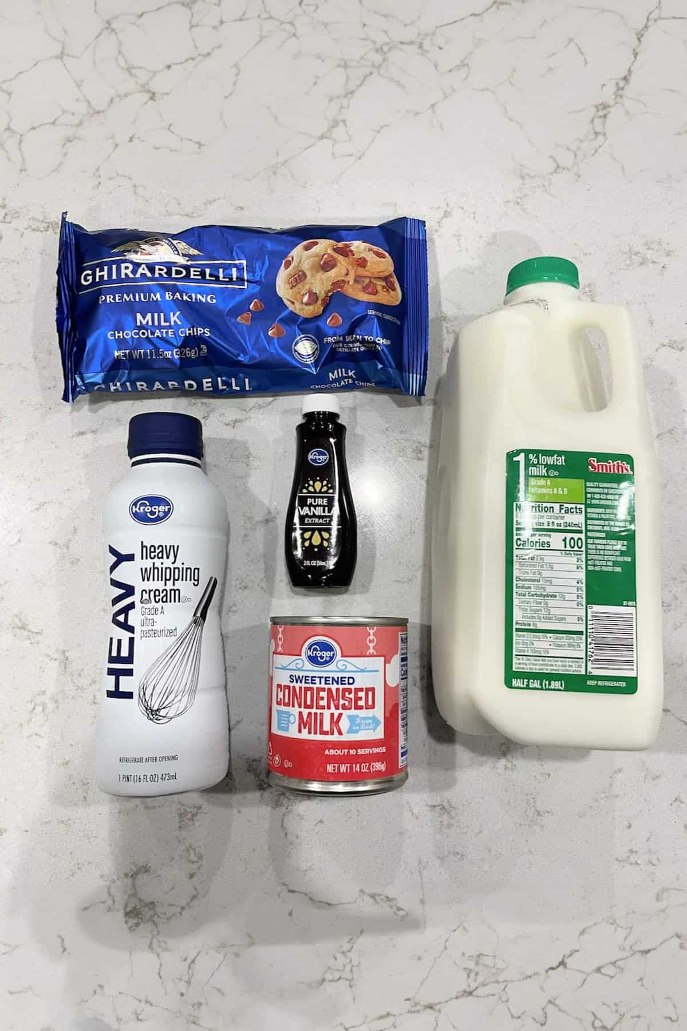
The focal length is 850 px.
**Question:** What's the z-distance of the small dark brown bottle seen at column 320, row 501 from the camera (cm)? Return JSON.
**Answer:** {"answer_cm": 48.4}

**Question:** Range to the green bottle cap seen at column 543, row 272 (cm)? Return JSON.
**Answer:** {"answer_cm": 46.2}

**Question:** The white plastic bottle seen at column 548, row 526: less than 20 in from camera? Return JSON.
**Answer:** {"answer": true}

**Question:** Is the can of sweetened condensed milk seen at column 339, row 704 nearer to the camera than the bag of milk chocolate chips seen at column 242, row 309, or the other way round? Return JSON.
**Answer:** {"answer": "can of sweetened condensed milk"}

